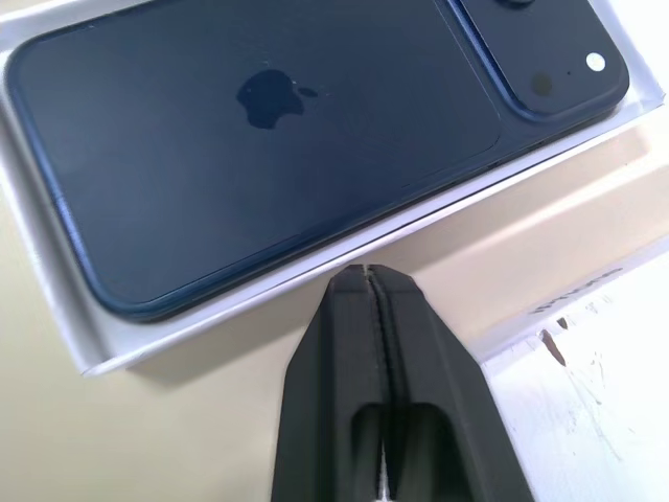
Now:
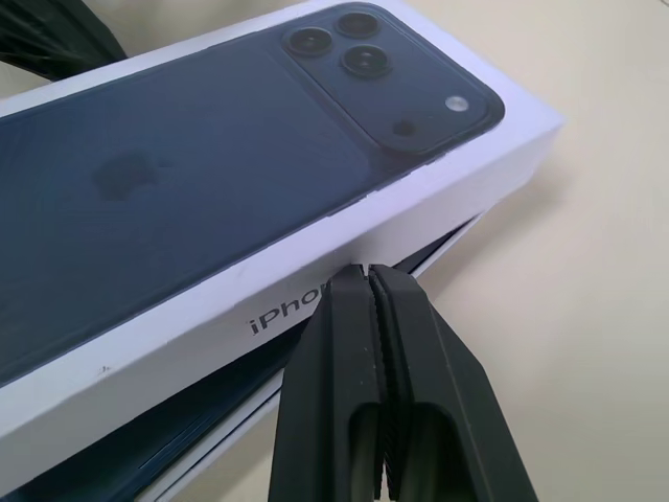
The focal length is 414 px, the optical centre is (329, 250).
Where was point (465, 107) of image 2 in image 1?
moved
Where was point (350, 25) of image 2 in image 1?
out of view
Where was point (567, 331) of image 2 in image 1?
out of view
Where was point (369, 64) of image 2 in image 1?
out of view
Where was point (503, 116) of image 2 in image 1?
moved
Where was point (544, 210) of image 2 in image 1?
out of view
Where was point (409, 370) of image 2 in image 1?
on the gripper
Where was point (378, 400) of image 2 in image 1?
on the gripper
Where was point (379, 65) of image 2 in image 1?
out of view
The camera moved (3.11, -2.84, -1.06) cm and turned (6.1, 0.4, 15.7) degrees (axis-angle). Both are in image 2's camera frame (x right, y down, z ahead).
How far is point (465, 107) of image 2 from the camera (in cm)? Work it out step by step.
In image 1: it moved, so can't triangulate
Depth by eye ≈ 11.2 cm
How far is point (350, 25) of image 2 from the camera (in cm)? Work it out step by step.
In image 1: out of view, so can't triangulate
Depth by eye ≈ 13.6 cm
